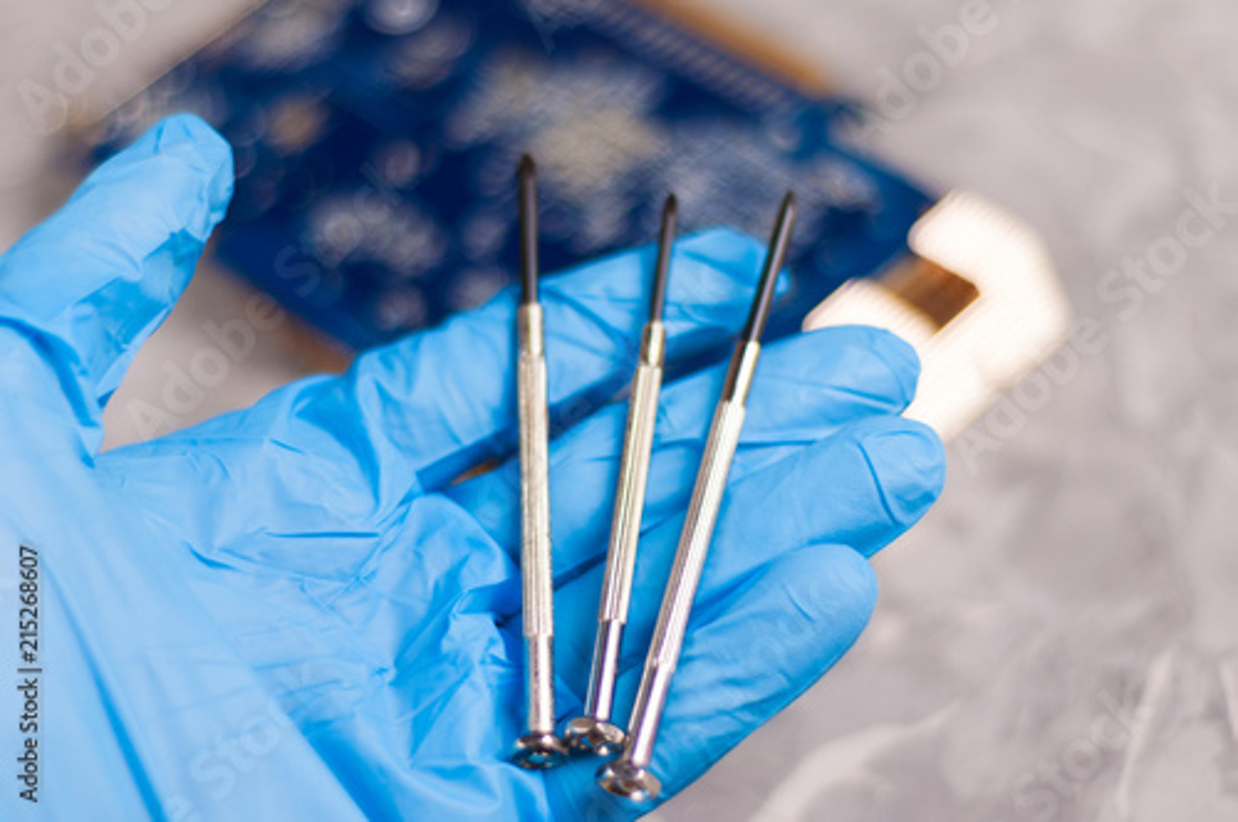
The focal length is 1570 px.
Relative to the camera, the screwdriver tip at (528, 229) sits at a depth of 265 mm.
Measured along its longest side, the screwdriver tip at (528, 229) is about 25 mm.
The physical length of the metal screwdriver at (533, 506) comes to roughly 91 mm.
